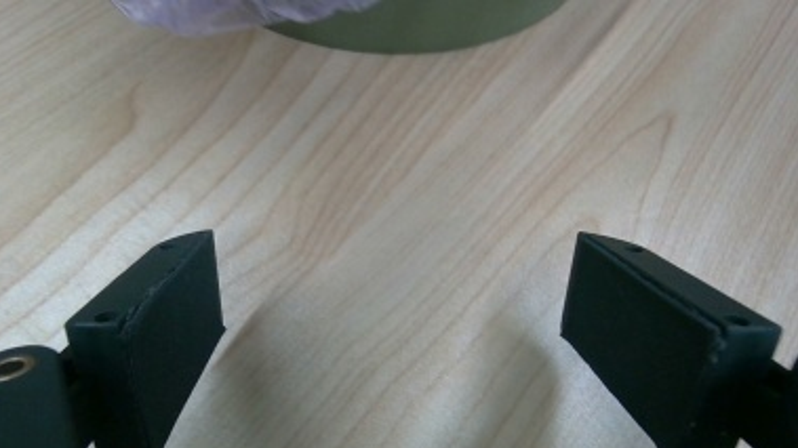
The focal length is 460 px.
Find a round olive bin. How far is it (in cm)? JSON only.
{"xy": [401, 26], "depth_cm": 13.8}
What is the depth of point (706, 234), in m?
0.12
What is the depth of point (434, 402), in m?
0.10
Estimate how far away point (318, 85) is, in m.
0.14
